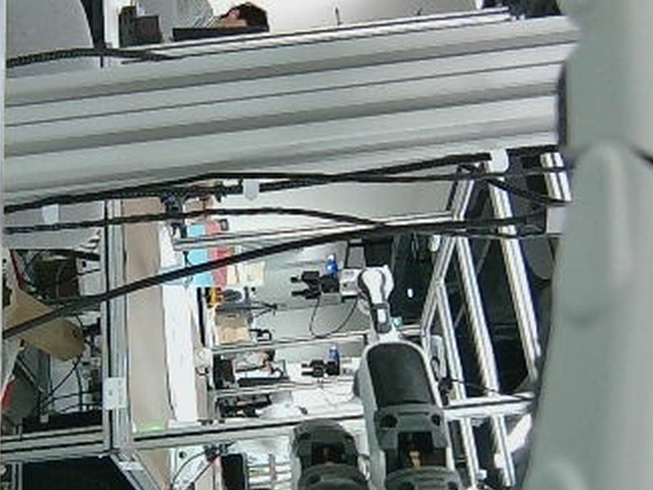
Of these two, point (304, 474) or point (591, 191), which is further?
point (304, 474)

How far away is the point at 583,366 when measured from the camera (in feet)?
0.24

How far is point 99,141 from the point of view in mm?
491

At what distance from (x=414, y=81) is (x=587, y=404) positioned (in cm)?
44.5

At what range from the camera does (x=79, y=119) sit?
49.4cm

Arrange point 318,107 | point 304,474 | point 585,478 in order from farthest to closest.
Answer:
1. point 318,107
2. point 304,474
3. point 585,478

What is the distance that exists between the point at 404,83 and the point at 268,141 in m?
0.08

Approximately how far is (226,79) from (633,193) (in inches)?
17.75

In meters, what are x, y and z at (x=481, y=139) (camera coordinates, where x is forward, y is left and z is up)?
(0.510, -0.081, 0.055)

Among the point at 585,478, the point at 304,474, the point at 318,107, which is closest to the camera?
the point at 585,478

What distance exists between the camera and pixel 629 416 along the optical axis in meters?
0.07

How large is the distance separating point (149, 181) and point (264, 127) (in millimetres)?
67

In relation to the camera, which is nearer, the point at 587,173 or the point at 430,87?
the point at 587,173

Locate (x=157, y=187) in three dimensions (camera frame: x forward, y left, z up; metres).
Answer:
(0.512, 0.093, 0.032)

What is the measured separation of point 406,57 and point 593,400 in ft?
1.51

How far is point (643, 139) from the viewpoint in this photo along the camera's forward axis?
75 mm

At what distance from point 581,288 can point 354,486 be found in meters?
0.14

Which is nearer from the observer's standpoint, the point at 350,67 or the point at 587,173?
the point at 587,173

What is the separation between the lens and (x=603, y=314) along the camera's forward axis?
0.238 feet

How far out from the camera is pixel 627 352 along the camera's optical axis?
7.1cm

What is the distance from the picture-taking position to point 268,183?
60.1cm

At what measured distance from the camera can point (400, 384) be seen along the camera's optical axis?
23.5cm

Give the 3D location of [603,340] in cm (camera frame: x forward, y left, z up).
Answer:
(7.2, -2.1, -0.7)
